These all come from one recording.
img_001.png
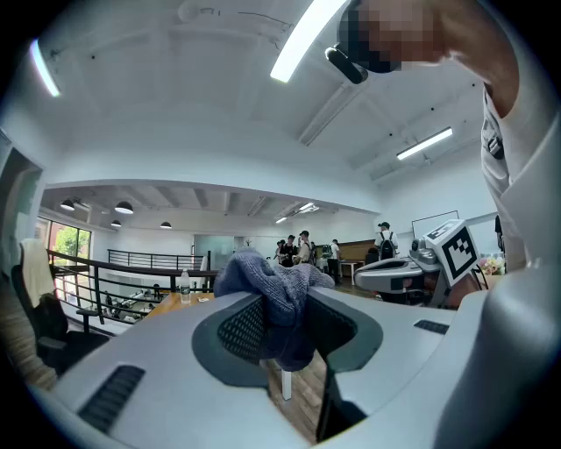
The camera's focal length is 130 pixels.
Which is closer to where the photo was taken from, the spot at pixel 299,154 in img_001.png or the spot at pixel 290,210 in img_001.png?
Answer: spot at pixel 299,154 in img_001.png
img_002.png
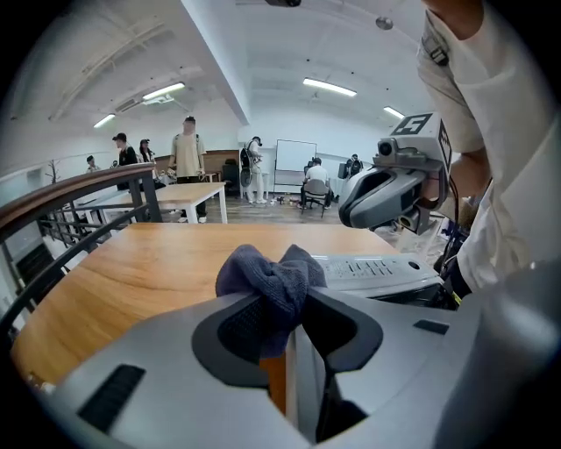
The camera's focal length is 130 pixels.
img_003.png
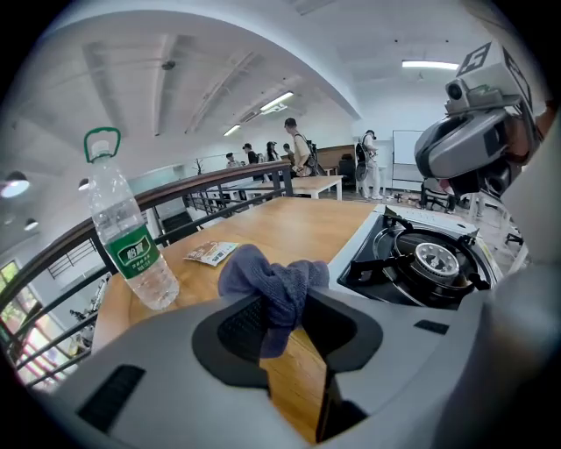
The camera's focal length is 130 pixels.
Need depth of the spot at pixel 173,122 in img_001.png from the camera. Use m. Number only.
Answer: 1.52
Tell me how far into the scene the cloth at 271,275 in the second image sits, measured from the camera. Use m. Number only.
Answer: 0.10
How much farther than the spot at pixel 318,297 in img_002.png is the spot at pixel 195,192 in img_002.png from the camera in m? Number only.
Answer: 0.89
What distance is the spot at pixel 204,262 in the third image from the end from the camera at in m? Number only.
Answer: 5.20
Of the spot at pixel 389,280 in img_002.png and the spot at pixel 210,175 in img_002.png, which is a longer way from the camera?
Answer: spot at pixel 210,175 in img_002.png
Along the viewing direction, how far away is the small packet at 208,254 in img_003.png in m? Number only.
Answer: 0.32
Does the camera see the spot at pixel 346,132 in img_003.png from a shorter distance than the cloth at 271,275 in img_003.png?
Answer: no
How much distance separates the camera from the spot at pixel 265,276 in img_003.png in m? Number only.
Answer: 0.10
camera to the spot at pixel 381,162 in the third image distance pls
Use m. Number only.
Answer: 2.90
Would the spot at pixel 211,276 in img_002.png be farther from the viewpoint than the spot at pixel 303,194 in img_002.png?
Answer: no
